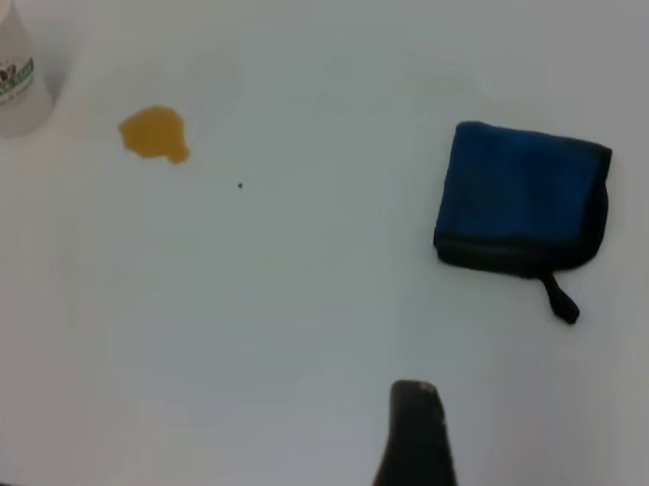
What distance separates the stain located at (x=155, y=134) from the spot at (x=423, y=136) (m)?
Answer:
0.217 m
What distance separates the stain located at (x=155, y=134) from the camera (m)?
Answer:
0.592 m
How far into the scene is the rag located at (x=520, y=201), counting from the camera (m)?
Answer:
0.522 m
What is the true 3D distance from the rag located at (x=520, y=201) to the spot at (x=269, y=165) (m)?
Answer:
0.192 m
